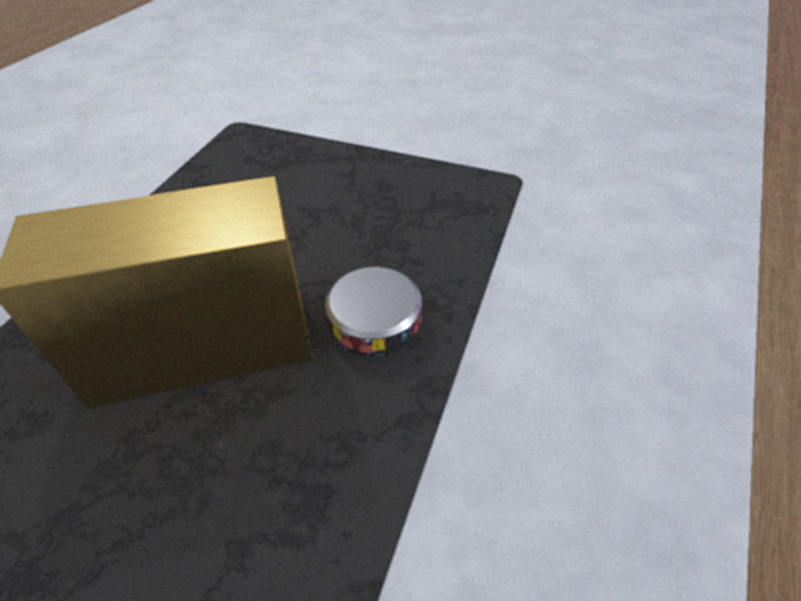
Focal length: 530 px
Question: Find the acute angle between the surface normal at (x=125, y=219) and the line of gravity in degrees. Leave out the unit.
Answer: 0

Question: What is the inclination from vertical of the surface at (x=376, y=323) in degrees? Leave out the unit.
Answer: 90

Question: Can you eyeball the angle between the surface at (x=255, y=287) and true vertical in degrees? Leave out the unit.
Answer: 0

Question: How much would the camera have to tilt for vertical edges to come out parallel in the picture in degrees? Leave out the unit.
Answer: 48

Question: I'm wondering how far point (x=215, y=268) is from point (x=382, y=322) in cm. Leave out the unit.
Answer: 15

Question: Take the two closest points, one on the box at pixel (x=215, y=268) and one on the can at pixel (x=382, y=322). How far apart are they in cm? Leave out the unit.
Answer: 2

